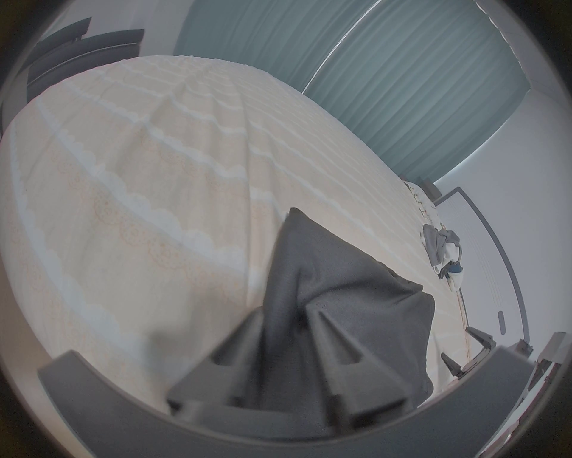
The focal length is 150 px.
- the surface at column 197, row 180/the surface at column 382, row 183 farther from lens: The surface at column 382, row 183
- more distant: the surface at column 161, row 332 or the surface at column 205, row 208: The surface at column 205, row 208
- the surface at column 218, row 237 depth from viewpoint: 10.8 centimetres
